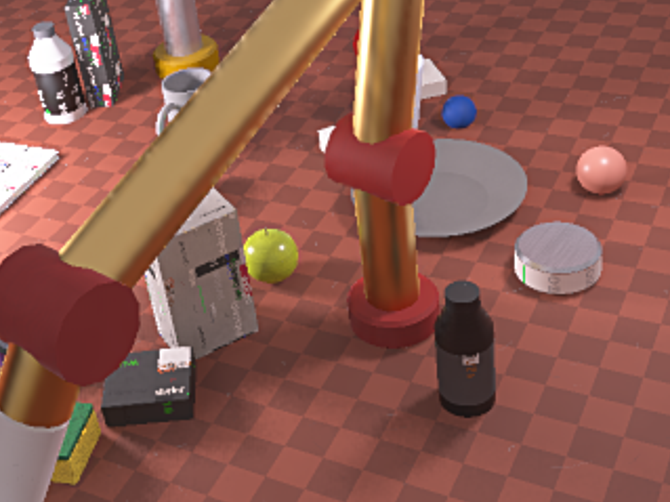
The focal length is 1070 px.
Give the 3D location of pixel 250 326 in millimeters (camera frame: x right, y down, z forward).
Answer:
(-87, 78, 1113)

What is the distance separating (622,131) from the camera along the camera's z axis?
4.450ft

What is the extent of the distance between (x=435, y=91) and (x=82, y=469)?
2.413 ft

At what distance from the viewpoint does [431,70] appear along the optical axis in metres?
1.483

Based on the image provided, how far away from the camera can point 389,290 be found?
1.060 metres

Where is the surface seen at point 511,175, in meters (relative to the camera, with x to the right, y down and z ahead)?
(0.202, -0.088, 1.271)

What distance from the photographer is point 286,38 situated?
0.779 metres

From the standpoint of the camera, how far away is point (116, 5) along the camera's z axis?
184.7 cm

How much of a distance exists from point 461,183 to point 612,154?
0.564ft

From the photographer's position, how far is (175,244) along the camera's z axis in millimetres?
1009

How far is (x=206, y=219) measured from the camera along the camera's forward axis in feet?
3.348

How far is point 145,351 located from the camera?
3.508 ft

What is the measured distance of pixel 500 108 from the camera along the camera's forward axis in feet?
4.689

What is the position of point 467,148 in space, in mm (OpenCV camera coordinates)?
(159, -125, 1323)
